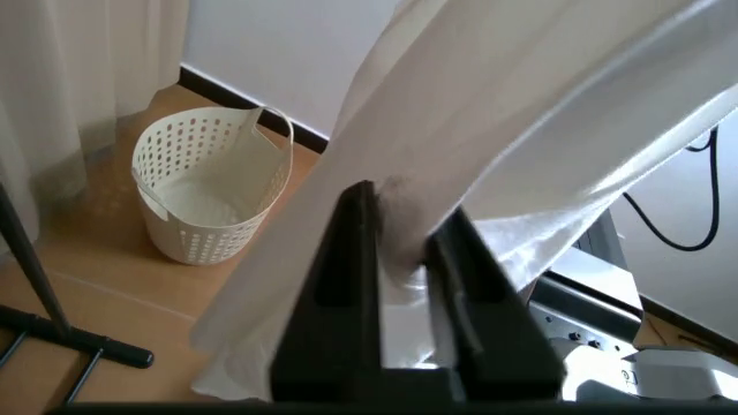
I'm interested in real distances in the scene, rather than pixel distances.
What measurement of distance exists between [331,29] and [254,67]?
0.348 meters

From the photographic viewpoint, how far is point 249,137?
121.4 centimetres

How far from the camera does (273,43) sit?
1312 mm

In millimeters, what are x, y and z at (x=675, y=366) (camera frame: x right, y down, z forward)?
(326, 166, 388)

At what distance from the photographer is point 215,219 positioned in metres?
1.283

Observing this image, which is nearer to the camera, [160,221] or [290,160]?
[160,221]

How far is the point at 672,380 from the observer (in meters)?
0.381

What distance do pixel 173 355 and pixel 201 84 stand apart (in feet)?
3.295

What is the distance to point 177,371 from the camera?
0.985m

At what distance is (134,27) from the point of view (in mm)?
1016

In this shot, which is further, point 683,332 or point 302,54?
point 683,332

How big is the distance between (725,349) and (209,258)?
2681mm

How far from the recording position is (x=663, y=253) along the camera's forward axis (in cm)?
167.8

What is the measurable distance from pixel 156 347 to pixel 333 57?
105.8 centimetres

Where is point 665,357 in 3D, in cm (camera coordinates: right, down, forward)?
(32.7, 16.3, 40.1)

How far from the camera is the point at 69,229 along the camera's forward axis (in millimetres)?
1057

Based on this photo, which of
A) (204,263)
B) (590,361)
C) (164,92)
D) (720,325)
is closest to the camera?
(590,361)

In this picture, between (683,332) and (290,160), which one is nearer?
(290,160)

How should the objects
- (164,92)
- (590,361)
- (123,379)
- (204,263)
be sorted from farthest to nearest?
(164,92), (204,263), (123,379), (590,361)

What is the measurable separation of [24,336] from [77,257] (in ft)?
0.733

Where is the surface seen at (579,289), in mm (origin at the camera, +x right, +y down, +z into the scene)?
(247, 95, 428)

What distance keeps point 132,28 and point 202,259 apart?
667 millimetres

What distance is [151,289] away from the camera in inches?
42.24
